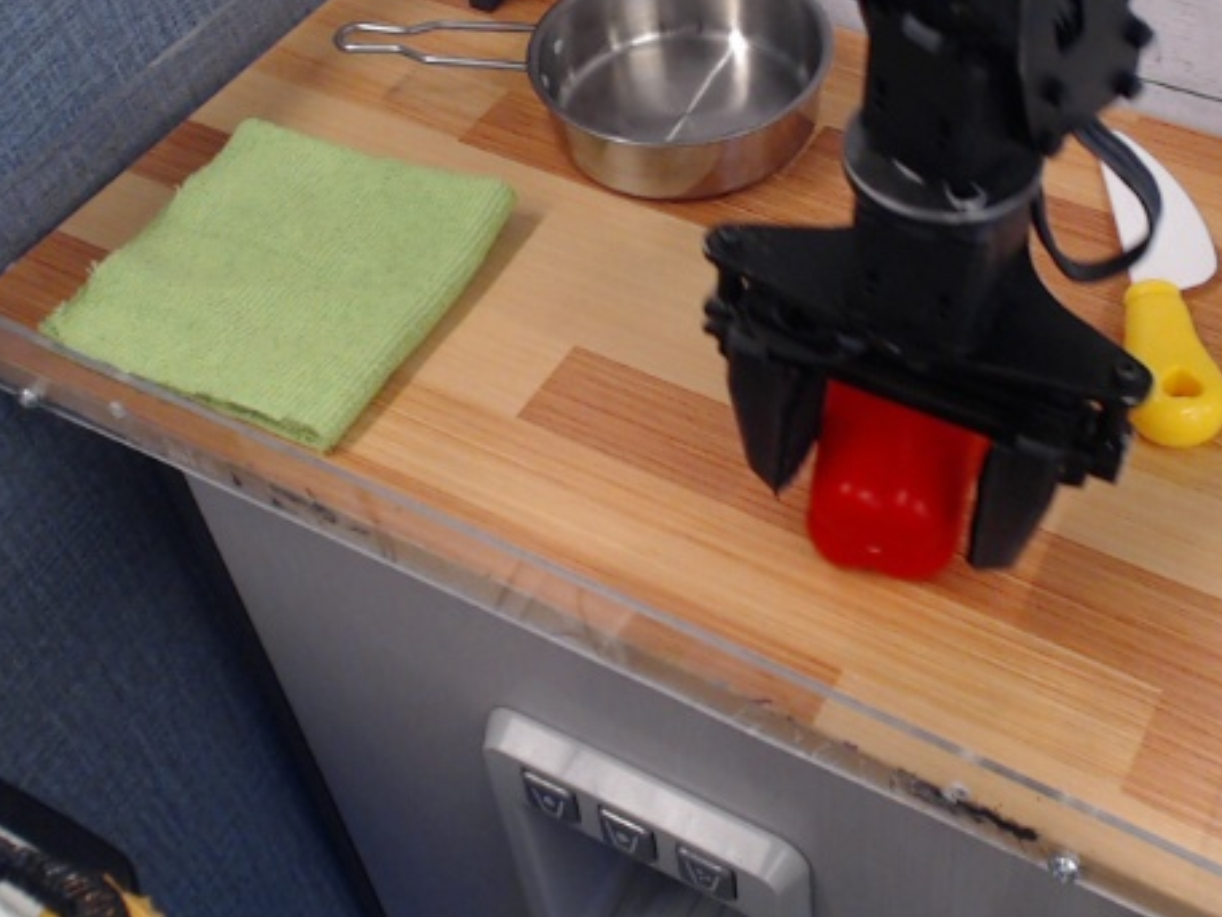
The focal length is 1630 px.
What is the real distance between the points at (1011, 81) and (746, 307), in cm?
9.9
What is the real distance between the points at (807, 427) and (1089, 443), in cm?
8.0
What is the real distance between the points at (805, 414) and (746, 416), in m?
0.020
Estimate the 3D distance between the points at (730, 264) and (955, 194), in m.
0.070
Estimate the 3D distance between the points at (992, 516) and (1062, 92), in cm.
11.2
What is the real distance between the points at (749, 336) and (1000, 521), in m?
0.070
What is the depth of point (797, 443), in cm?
39.9
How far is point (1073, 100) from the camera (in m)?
0.300
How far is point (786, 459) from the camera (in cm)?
39.4
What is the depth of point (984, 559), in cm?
37.9
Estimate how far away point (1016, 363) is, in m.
0.342
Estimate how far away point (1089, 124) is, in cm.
31.1
